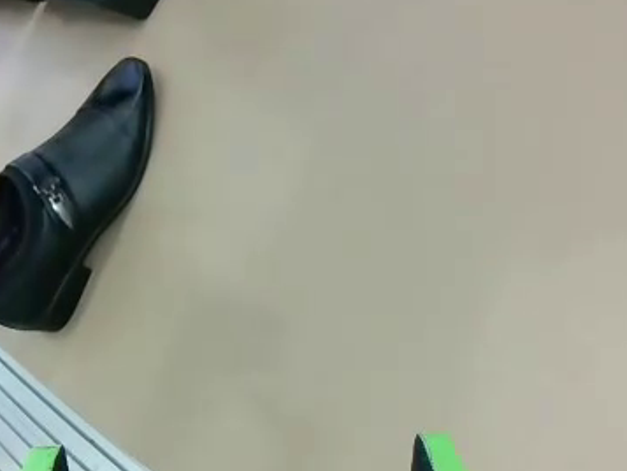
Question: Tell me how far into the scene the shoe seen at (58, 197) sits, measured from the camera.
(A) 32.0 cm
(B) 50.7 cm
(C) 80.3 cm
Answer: B

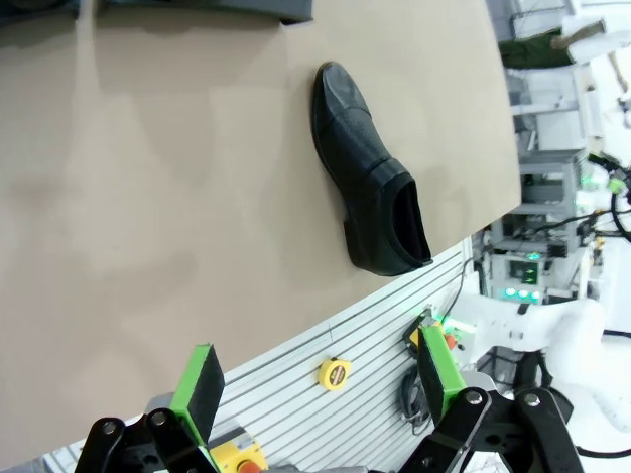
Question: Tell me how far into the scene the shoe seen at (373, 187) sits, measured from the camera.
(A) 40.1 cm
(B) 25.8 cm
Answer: A

